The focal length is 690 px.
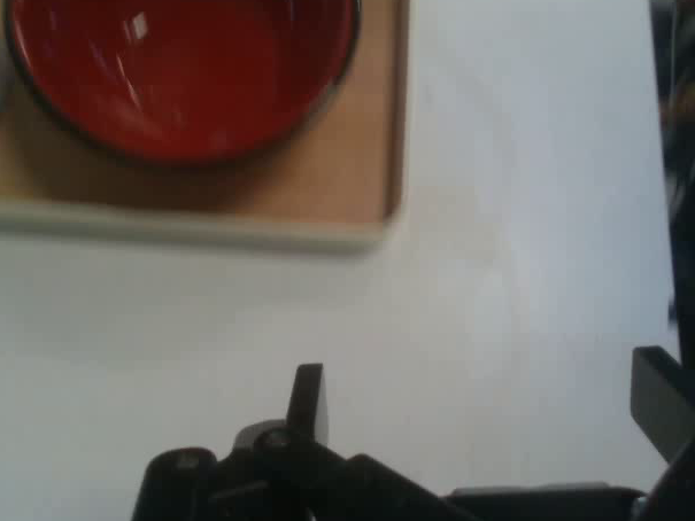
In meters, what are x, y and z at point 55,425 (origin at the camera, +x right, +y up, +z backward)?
(-0.134, -0.076, -0.323)

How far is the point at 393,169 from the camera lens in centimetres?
36.7

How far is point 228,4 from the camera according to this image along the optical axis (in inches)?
14.23

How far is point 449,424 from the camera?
34.0cm

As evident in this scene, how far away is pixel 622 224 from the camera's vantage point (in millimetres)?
373

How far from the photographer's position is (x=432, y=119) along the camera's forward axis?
0.377 m

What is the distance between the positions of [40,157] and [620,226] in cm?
30.1

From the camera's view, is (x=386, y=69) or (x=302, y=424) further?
(x=386, y=69)

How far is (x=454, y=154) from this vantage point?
37.4 centimetres

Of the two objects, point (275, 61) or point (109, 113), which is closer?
point (109, 113)

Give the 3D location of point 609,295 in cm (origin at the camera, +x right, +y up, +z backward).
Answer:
(13.6, -1.8, -36.3)

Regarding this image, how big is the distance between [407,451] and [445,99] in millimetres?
188

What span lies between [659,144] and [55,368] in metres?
0.335

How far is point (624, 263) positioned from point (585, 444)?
9.7 cm

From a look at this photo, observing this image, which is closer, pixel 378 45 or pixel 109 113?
pixel 109 113

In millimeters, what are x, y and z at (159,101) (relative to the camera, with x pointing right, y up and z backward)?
(-94, 80, -349)

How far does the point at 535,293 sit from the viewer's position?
360 mm

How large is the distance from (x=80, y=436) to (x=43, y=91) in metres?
0.155

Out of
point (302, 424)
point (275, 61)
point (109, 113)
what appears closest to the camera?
point (302, 424)

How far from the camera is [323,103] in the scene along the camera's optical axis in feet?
0.993

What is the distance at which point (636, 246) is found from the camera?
371mm

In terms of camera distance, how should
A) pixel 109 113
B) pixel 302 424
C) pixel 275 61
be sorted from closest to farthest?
pixel 302 424
pixel 109 113
pixel 275 61

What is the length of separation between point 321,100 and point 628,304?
0.192 m
